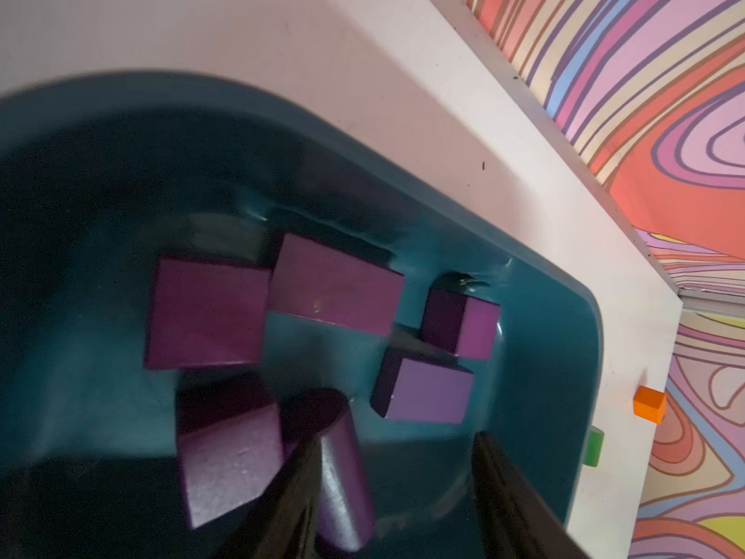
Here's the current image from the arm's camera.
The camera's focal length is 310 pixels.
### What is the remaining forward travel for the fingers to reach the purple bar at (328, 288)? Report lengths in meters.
Approximately 0.048m.

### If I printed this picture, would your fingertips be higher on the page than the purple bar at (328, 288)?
No.

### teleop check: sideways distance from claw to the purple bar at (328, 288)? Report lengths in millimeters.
28mm left.

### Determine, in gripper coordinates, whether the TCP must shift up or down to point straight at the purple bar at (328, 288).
Up.

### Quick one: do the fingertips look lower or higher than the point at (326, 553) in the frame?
Higher.

